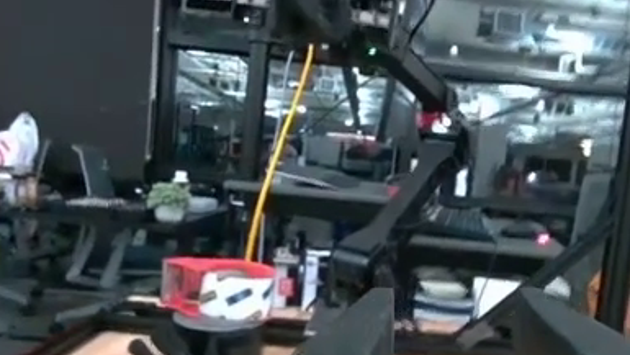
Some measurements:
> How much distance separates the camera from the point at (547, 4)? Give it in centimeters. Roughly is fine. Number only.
338
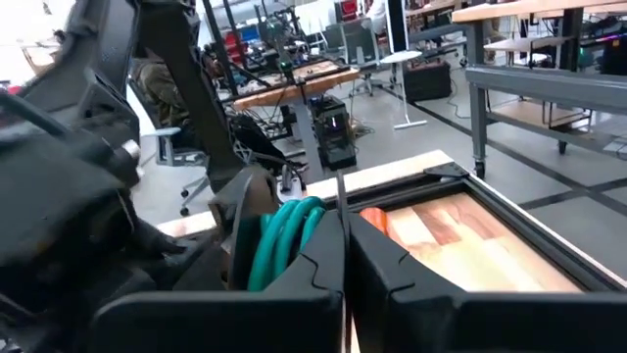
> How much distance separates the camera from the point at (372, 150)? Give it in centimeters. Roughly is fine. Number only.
293
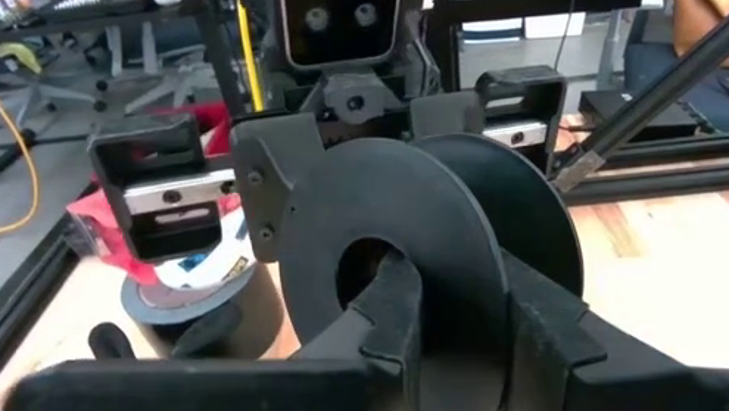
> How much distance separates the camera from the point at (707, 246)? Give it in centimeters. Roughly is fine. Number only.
40
